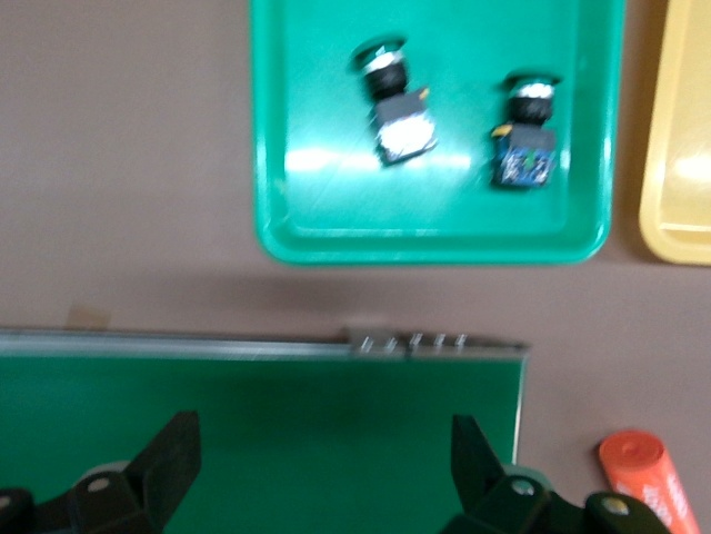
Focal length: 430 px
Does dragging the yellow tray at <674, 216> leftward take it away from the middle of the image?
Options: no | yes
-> no
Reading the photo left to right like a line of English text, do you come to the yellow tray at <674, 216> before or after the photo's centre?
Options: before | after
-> after
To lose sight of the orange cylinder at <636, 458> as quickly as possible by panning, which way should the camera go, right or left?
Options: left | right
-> left
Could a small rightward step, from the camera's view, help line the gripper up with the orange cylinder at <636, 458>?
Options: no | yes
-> yes
